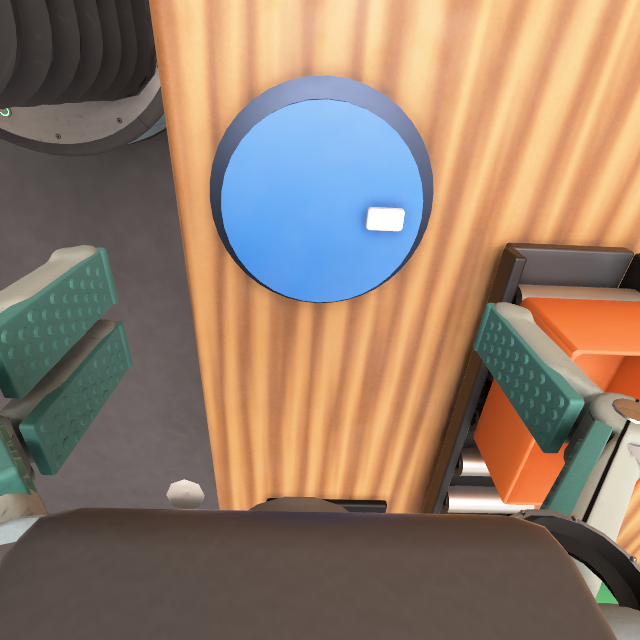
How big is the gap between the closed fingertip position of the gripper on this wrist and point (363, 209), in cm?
10.5

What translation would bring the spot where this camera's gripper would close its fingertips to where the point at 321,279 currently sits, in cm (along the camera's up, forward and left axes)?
(2.4, 10.3, -0.6)

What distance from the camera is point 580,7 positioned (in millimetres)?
191

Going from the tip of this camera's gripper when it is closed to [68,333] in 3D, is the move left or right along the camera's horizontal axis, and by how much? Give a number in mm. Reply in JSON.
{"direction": "left", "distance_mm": 60}

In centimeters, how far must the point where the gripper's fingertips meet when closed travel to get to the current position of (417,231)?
11.8

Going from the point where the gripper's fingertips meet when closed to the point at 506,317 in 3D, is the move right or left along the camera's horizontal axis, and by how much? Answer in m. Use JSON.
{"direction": "right", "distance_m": 0.063}

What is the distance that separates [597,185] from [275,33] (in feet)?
0.67

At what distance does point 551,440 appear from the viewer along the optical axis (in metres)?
0.10

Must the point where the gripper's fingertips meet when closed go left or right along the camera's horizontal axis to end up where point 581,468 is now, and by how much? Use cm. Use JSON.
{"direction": "right", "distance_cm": 5.4}

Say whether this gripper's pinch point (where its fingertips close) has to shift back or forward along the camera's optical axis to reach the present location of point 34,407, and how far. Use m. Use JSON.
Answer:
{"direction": "back", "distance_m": 0.034}

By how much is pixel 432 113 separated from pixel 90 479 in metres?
1.76

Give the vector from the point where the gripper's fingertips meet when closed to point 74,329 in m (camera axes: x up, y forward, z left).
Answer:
(-0.003, -0.029, 0.060)

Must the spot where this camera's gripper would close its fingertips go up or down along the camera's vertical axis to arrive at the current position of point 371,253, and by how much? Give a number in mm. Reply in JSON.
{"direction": "up", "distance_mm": 38}

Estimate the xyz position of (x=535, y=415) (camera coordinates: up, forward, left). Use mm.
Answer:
(-25, 102, -56)

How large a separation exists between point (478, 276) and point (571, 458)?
0.20 metres

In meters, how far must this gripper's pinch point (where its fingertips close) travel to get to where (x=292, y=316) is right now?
0.15

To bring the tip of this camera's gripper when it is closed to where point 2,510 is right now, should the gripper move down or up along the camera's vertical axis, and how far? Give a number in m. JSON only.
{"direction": "down", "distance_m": 0.026}

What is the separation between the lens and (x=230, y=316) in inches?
11.00

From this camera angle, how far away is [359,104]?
0.20 metres

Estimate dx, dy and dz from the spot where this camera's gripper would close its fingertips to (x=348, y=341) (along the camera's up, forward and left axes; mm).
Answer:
(-17, 159, -27)
